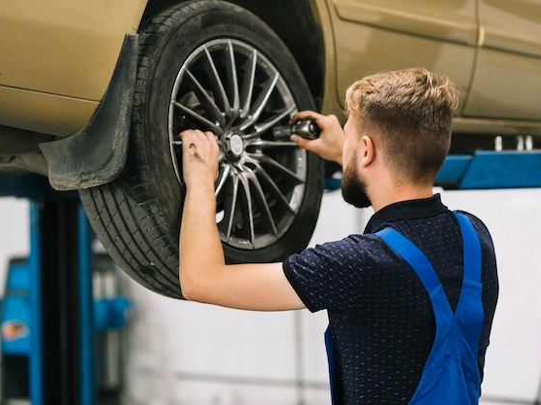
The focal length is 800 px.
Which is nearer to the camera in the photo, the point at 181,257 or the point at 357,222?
the point at 181,257

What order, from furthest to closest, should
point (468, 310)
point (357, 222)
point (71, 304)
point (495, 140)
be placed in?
1. point (357, 222)
2. point (71, 304)
3. point (495, 140)
4. point (468, 310)

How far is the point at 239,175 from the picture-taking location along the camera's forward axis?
189cm

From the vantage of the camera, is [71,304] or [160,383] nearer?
[71,304]

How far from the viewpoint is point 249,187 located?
195 cm

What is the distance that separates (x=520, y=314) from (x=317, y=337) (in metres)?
1.46

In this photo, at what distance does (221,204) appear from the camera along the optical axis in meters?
1.98

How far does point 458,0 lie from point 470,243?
1.20m

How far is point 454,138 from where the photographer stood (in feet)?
10.1

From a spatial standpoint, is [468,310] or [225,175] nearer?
[468,310]

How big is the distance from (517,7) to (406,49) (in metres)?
0.55

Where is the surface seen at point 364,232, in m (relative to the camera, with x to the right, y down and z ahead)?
(0.19, 0.06, 1.62)

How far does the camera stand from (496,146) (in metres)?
2.96

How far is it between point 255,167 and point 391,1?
73 cm

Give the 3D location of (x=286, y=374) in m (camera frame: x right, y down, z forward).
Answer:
(0.12, 1.30, 6.07)

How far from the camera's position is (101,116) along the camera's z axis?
5.44 ft

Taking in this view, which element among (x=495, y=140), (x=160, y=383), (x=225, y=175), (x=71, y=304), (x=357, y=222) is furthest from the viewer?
(x=160, y=383)

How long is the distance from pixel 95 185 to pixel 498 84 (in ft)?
5.02

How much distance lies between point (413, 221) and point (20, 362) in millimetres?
4659

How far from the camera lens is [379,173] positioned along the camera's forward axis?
1556 mm

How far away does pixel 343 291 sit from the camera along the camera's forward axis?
1.44m

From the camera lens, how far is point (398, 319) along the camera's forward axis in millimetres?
1460

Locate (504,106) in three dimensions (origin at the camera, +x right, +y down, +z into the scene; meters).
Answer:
(0.80, -0.33, 2.76)
